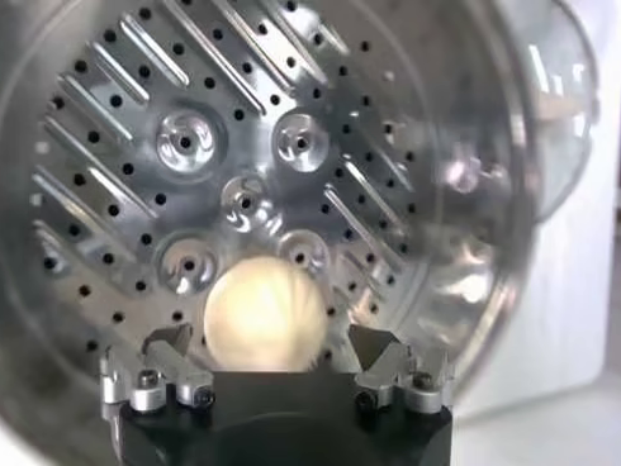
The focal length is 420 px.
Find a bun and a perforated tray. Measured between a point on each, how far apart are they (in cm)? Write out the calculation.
Bun: at (266, 313), depth ≈ 22.6 cm
Perforated tray: at (222, 177), depth ≈ 25.0 cm
Difference across the image ≈ 8.0 cm
Depth difference = 25.0 - 22.6 = 2.4 cm
Straight-line distance = √(difference across the image² + depth difference²) = √(8.0² + 2.4²) = 8.4 cm
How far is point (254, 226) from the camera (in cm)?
26.0
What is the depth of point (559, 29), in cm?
47.7
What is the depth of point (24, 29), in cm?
18.6
